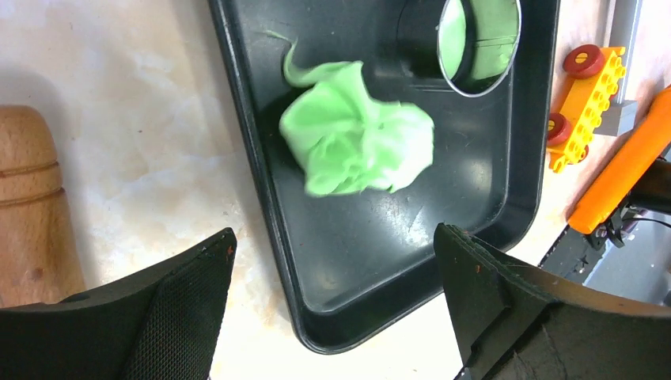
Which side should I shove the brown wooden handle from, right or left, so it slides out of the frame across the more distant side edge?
Left.
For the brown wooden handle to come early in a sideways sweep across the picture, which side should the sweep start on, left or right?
Left.
